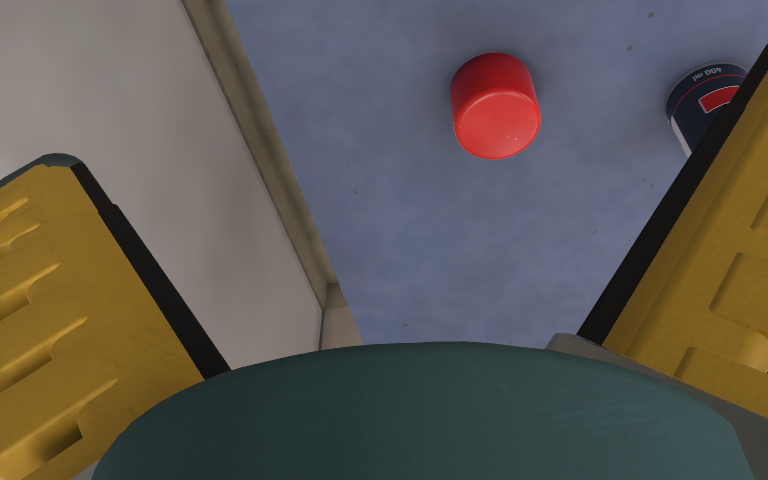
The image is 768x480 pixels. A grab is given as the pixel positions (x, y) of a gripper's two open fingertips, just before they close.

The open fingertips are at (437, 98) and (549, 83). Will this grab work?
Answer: Yes

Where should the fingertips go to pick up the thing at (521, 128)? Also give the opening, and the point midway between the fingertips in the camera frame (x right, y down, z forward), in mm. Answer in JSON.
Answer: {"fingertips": [[438, 115], [549, 90]], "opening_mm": 85, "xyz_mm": [84, -105, 497]}

